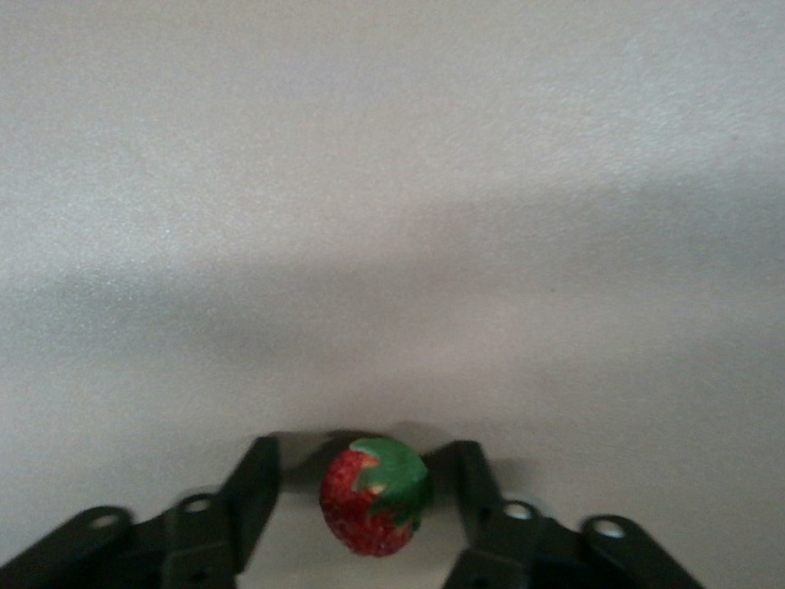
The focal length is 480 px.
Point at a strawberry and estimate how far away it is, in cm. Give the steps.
Position in the image: (374, 496)
Endpoints: (351, 549), (397, 442)
Size in the image = sqrt((397 - 351)^2 + (549 - 442)^2) = 116 px
True size: about 3.2 cm
Distance from the camera = focal length * true size / size in the image = 480 * 3.2 / 116 = 13.2 cm
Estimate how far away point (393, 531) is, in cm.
13.0
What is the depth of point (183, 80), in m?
0.137
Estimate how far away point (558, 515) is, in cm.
15.0
